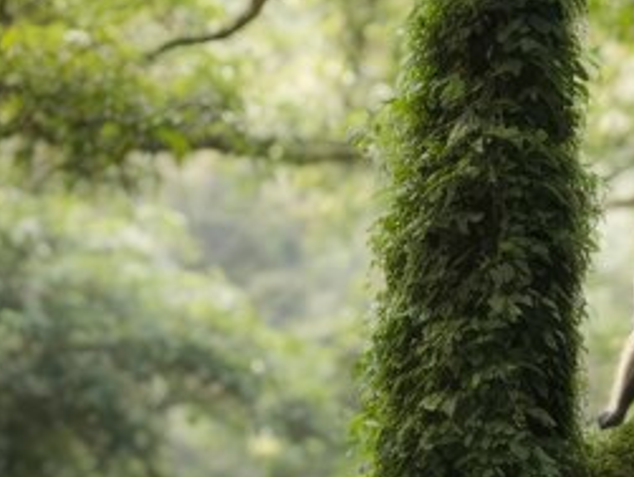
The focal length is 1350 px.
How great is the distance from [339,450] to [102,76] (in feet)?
31.1

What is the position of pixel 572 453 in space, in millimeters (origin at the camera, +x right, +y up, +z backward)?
(772, -653, -4024)

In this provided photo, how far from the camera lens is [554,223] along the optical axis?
167 inches

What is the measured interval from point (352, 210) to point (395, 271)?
833cm

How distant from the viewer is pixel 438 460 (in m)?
3.98

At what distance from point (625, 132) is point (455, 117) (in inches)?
286

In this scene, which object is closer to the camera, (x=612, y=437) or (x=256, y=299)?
(x=612, y=437)

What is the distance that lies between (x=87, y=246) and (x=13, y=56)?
7.10 meters

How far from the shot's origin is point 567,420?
4.10 m

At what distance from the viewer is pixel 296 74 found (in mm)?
14249

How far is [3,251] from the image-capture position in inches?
574

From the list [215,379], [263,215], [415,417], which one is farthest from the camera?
[263,215]

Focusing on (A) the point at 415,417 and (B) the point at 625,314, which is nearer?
(A) the point at 415,417

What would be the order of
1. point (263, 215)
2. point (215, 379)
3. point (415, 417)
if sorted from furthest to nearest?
point (263, 215)
point (215, 379)
point (415, 417)

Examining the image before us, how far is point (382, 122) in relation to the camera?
465 centimetres

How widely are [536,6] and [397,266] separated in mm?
972

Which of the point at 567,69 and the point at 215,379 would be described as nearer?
the point at 567,69

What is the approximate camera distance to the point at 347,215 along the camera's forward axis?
12.9 meters

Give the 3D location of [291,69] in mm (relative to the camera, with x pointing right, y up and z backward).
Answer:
(-245, 1741, -14147)

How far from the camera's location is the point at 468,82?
4412 millimetres

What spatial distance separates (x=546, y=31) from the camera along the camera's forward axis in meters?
4.39

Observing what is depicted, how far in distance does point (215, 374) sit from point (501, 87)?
34.8ft

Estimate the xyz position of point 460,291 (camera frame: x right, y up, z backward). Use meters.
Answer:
(0.45, -0.16, -4.17)
